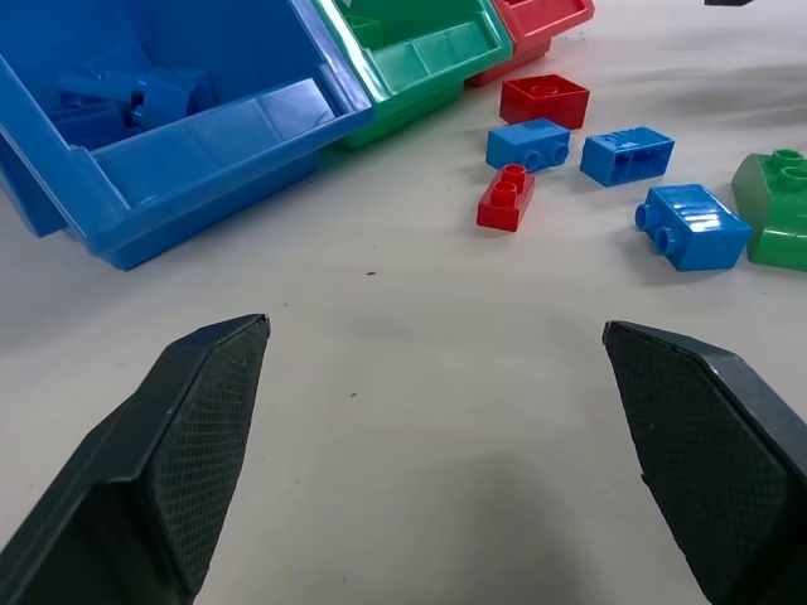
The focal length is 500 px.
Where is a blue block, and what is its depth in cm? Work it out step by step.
Location: (694, 230)
Opposite edges: (650, 191), (733, 265)
Size in the image = sqrt((733 - 650)^2 + (265 - 191)^2) = 111 px
Physical size ≈ 3.8 cm
Depth = focal length * physical size / size in the image = 500 * 3.8 / 111 = 17.1 cm
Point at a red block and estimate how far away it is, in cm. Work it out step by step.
Location: (506, 201)
Opposite edges: (488, 189), (526, 207)
Size in the image = sqrt((526 - 488)^2 + (207 - 189)^2) = 42 px
Physical size ≈ 1.6 cm
Depth = focal length * physical size / size in the image = 500 * 1.6 / 42 = 19.0 cm
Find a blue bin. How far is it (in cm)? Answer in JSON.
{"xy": [284, 95], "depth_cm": 18.5}
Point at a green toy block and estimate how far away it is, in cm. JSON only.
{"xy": [769, 183], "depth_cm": 17.3}
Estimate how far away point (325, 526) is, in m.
0.102
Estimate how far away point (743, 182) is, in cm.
19.7
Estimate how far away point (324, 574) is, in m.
0.095
